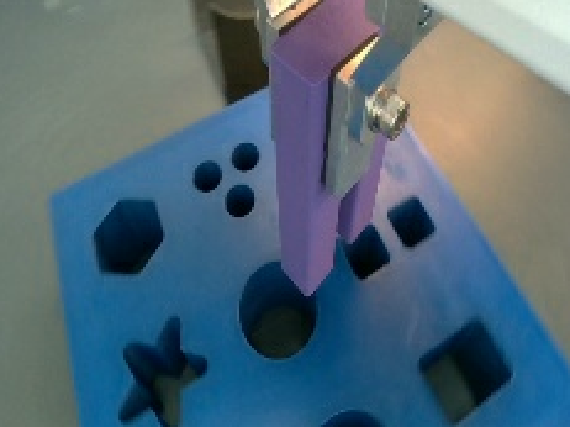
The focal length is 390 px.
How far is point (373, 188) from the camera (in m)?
0.19
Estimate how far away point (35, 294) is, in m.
0.27
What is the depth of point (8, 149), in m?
0.33
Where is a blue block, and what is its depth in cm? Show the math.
Pixel: (166, 275)
Edges: (73, 356), (518, 293)
Size in pixels = √((518 − 73)² + (356 − 293)²) = 449 px
True size ≈ 24.1 cm
Depth = focal length × true size / size in pixels = 390 × 24.1 / 449 = 20.9 cm
